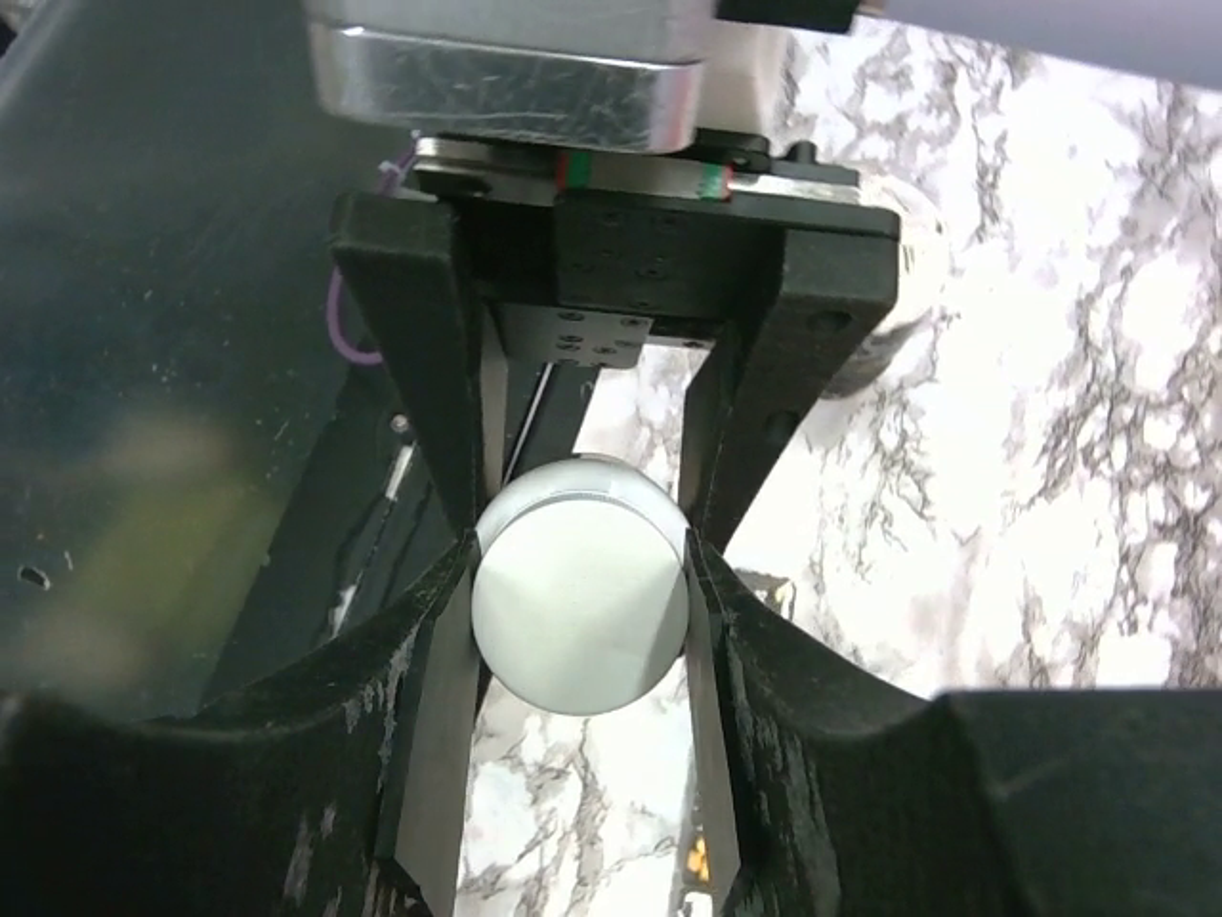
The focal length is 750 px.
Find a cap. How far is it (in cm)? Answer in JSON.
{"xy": [579, 608], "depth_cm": 13.1}
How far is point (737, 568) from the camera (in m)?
0.455
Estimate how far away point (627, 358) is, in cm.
20.7
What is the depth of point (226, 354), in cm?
50.8
